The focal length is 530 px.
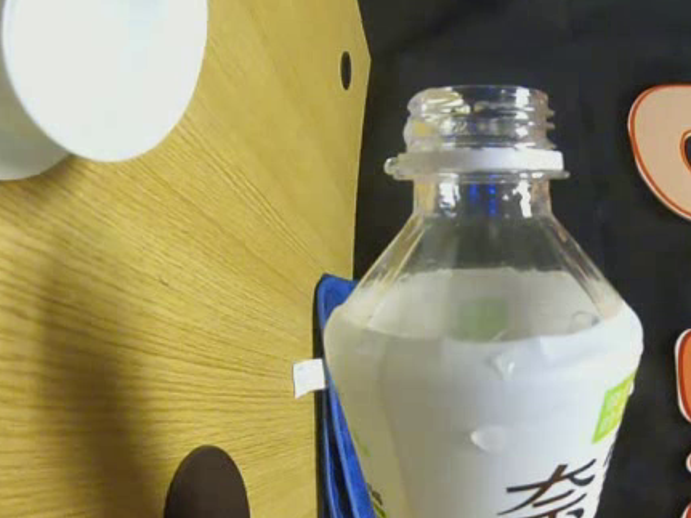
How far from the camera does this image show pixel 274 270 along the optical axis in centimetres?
38.7

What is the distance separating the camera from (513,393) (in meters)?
0.065

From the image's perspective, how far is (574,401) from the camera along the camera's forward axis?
66 mm

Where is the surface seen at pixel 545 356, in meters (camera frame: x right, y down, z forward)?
(0.028, 0.015, 0.066)

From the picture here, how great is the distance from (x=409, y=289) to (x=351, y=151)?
56.3cm

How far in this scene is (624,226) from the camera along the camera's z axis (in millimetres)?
515

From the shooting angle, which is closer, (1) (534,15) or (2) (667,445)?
(2) (667,445)

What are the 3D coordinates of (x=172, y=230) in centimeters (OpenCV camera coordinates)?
(-9.6, -2.0, 27.1)

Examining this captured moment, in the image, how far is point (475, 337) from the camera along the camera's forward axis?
0.228 ft

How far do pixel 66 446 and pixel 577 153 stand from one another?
60.0cm

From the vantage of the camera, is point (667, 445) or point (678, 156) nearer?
point (667, 445)

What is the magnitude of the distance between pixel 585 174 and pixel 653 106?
0.171 metres

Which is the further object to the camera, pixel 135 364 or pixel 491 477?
pixel 135 364

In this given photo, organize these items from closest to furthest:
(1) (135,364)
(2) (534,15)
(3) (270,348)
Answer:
1. (1) (135,364)
2. (3) (270,348)
3. (2) (534,15)

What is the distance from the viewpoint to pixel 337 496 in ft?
1.271

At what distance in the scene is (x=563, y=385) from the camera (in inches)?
2.56

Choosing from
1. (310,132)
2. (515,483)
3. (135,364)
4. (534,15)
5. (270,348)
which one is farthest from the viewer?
(534,15)

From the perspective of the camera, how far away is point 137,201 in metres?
0.244

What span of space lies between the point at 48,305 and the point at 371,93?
0.594 m

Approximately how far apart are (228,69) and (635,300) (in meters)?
0.463

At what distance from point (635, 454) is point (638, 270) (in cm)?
22.9

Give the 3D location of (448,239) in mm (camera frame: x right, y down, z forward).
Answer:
(17, -4, 83)

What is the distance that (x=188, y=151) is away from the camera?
29.0 centimetres
